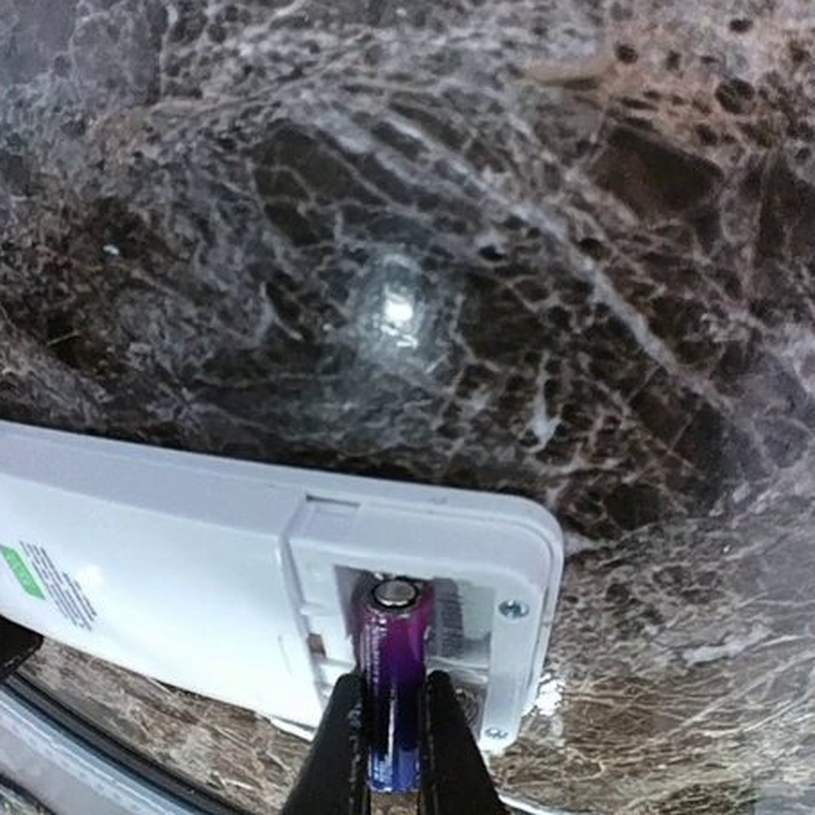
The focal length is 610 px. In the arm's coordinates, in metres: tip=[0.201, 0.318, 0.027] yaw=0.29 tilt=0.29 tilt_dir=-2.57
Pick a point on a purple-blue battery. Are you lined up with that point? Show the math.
Purple-blue battery: at (396, 608)
Spot straight below the gripper: (391, 697)
Offset right in the image ≈ 0.001 m
Offset up in the image ≈ 0.026 m
Image right, in the arm's axes = (cos(yaw), sin(yaw)) = (cos(0.29), sin(0.29)) = (0.958, 0.286)
Image up, in the arm's axes = (-sin(yaw), cos(yaw)) = (-0.286, 0.958)
Move = offset right · image right + offset up · image up = 0.001 · (0.958, 0.286) + 0.026 · (-0.286, 0.958) = (-0.006, 0.025) m
Target = tip + move = (0.201, 0.318) + (-0.006, 0.025) = (0.195, 0.343) m
Distance to move = √((-0.006)² + 0.025²) = 0.026 m
Lined up (within 0.02 m)? 0.026 ≥ 0.02, so no
